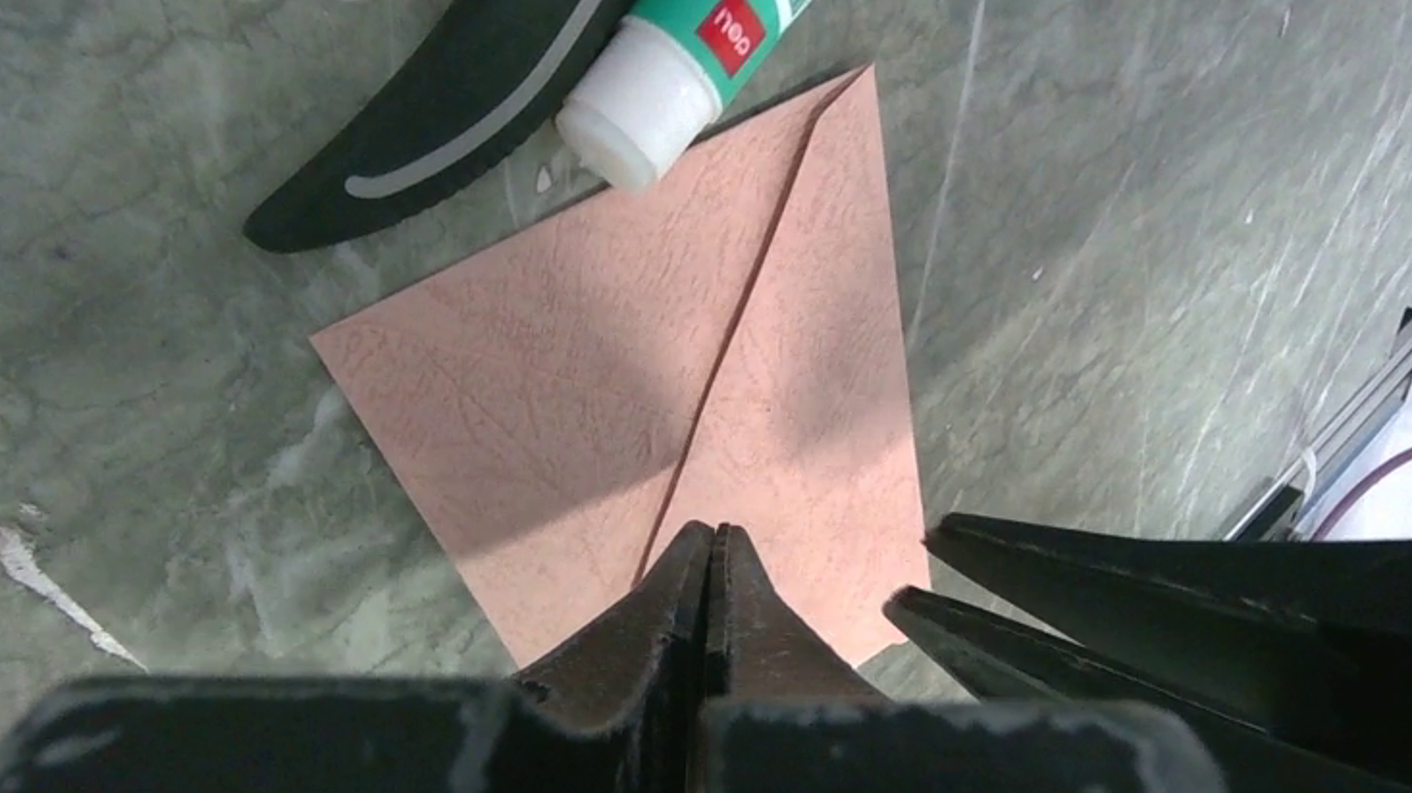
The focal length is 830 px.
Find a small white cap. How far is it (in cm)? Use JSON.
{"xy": [640, 108], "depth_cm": 11.5}
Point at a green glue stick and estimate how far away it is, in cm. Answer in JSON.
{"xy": [707, 20], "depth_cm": 11.5}
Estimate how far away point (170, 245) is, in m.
0.10
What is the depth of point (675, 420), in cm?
16.3
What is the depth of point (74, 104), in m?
0.09
